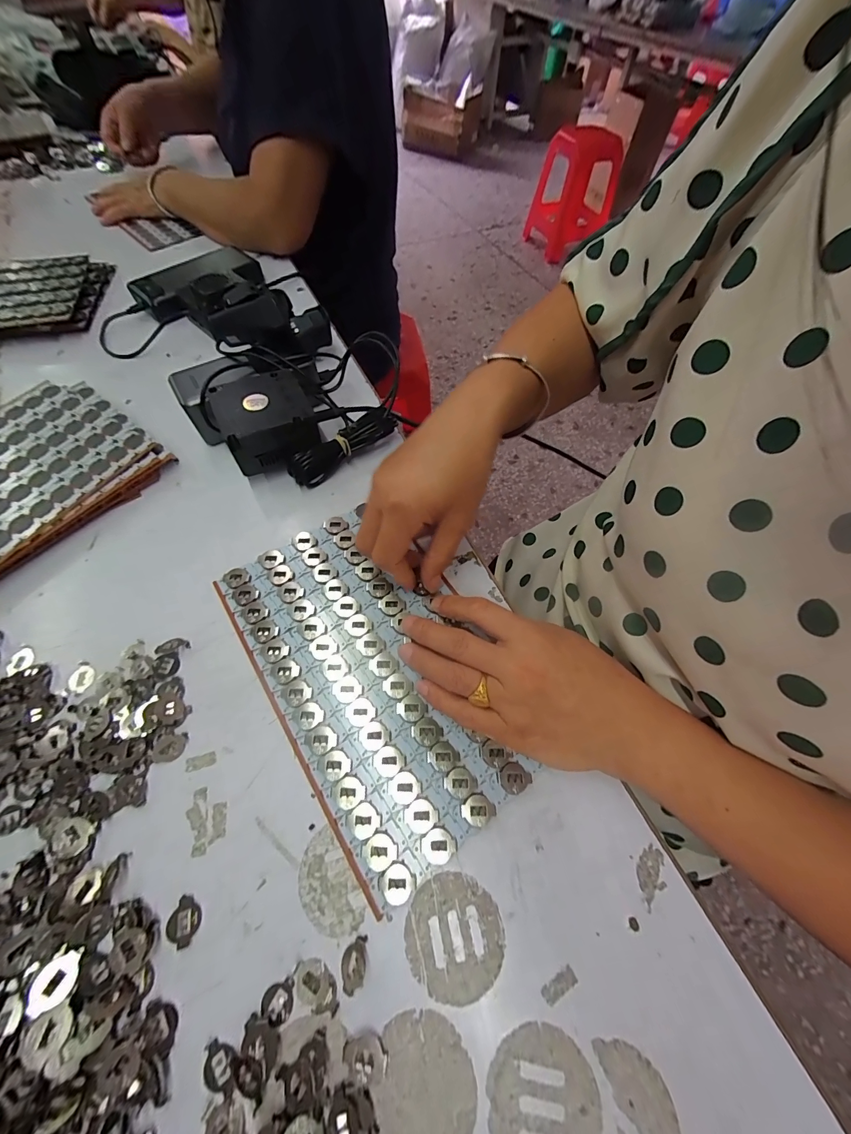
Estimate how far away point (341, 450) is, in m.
0.336
